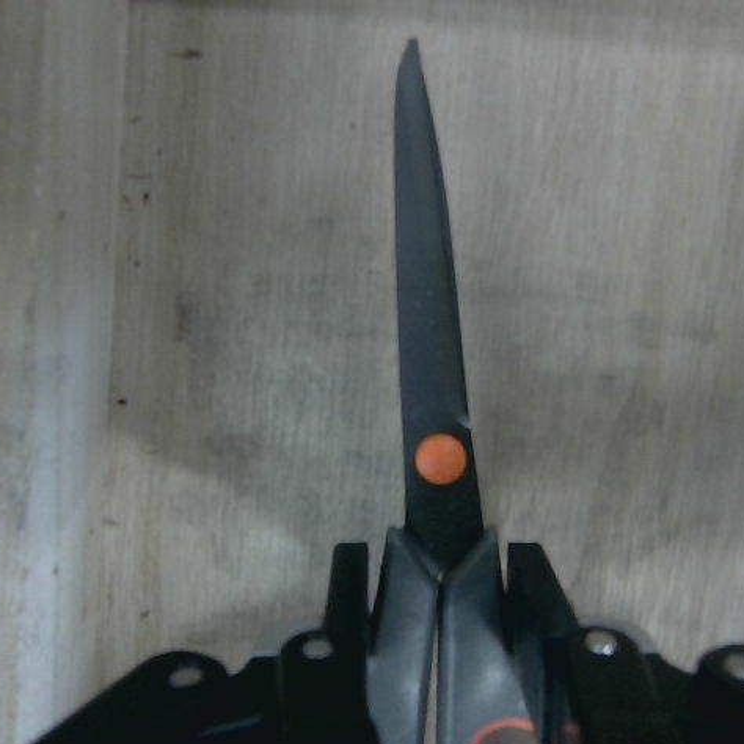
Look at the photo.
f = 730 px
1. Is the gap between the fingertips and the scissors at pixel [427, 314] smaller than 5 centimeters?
no
